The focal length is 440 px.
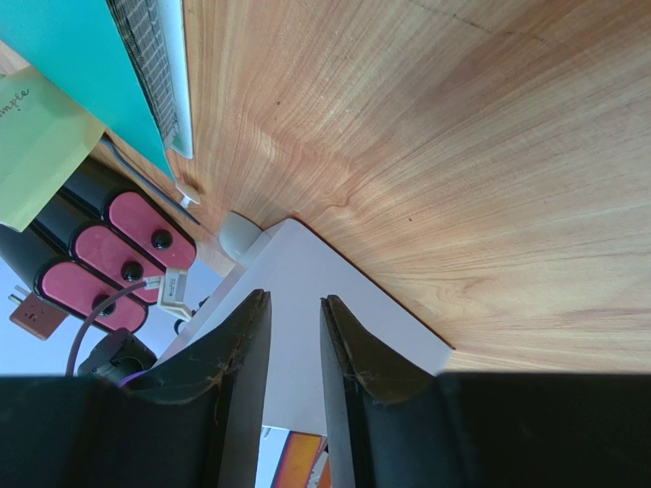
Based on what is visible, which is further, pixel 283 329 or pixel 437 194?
pixel 283 329

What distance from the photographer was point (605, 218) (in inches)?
4.53

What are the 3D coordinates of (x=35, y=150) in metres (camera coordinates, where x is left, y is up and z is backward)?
(0.203, 0.065, -0.290)

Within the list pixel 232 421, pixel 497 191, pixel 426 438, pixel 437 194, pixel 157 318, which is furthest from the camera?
pixel 157 318

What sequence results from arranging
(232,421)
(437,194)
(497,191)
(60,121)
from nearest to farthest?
1. (232,421)
2. (497,191)
3. (437,194)
4. (60,121)

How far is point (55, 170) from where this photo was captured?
0.309 metres

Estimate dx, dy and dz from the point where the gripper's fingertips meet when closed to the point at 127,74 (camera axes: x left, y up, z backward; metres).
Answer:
(0.062, 0.079, -0.006)

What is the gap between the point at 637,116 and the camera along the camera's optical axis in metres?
0.087

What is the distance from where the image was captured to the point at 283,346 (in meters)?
0.253

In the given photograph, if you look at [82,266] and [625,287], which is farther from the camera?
[82,266]

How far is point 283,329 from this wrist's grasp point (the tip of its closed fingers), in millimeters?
111

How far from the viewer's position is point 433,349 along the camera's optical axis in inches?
11.42

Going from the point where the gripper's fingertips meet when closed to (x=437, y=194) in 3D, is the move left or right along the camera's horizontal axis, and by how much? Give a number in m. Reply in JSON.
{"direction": "right", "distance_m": 0.049}

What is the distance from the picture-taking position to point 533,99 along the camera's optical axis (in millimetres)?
98

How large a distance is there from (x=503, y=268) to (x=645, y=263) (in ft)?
0.167

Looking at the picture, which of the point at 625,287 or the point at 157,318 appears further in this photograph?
the point at 157,318

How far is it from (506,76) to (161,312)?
37.50 inches

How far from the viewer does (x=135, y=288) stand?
0.608m

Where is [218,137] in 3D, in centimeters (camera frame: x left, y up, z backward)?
(5.9, 5.8, -23.4)

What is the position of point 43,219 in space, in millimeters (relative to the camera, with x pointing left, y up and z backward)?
(381, 32, -562)

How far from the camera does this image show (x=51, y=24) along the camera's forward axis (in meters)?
0.174

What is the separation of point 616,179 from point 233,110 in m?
0.147

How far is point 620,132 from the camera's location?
0.302 feet

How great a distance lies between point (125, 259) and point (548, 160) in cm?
58.0

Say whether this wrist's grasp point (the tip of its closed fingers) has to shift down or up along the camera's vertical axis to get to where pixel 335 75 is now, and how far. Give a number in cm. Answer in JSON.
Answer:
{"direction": "up", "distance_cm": 6.7}

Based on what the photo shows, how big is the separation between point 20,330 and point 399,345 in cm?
90.6
